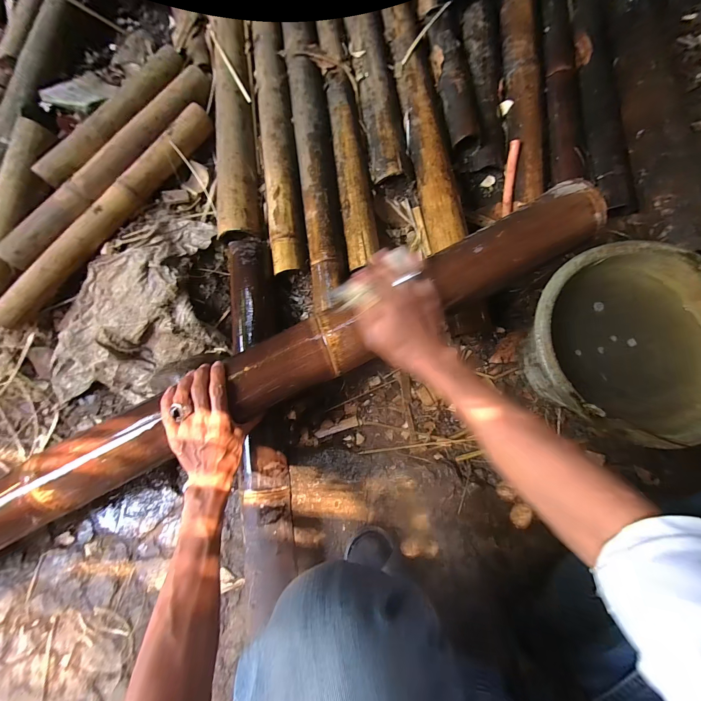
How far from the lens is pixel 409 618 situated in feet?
0.671

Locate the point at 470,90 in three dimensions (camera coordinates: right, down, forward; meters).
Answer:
(0.249, -0.542, 0.648)

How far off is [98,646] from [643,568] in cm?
80.6

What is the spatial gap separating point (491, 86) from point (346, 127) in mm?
335

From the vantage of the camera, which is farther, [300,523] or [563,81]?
[563,81]

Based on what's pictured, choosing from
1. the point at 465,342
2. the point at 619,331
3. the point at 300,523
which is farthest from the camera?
the point at 465,342

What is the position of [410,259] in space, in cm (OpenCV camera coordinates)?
(8.3, -12.7, 43.2)

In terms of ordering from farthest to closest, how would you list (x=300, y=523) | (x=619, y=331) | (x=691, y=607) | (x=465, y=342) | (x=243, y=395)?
(x=465, y=342) > (x=300, y=523) > (x=619, y=331) > (x=243, y=395) > (x=691, y=607)

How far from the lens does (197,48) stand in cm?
67.3

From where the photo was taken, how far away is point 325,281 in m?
0.571

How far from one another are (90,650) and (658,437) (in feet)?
3.137

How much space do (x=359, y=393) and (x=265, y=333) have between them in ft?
0.703

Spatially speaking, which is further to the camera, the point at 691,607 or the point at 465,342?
the point at 465,342

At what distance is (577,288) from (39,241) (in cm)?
95.0

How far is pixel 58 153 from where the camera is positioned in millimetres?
601

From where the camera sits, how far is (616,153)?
2.117ft

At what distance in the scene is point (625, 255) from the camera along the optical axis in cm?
45.3

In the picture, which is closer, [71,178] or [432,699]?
[432,699]

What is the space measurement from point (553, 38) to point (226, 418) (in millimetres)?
1004

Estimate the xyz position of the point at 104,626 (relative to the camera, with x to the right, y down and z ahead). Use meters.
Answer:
(-0.431, 0.484, 0.545)

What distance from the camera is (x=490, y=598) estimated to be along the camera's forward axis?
1.576 feet

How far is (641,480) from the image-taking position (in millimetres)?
553

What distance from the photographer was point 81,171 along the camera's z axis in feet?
1.988
